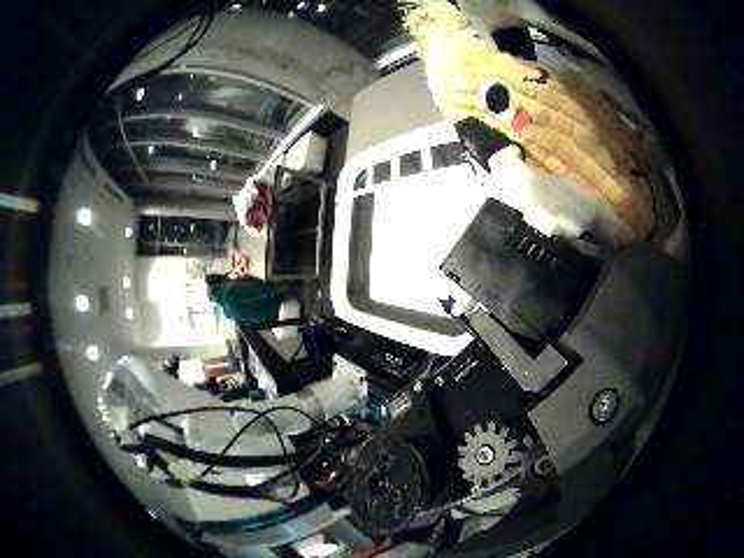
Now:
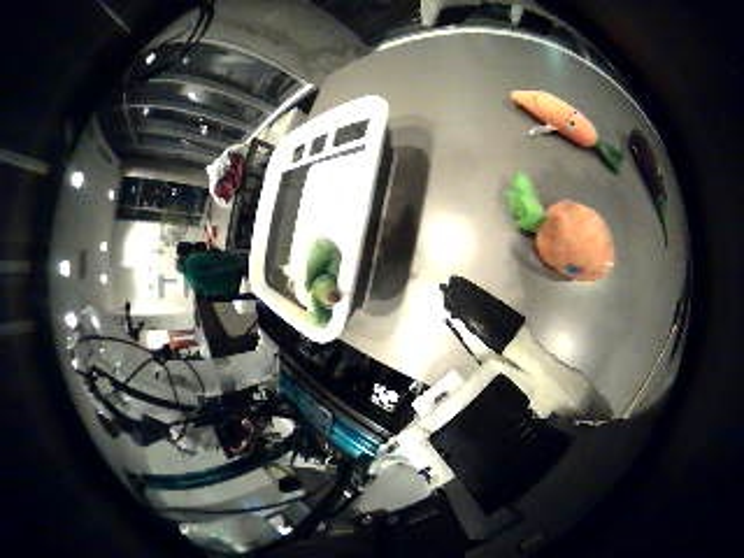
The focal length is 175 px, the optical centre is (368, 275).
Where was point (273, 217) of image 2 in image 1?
[351, 240]
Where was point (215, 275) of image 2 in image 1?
[255, 302]
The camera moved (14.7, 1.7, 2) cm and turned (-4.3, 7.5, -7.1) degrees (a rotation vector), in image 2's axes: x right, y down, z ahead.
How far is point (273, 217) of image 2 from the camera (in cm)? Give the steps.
In image 1: (351, 240)
Lens distortion: too large to triangulate
Depth by eye: about 37.8 cm
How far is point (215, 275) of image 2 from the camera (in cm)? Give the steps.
In image 1: (255, 302)
Lens distortion: too large to triangulate
Depth by eye: about 153.4 cm
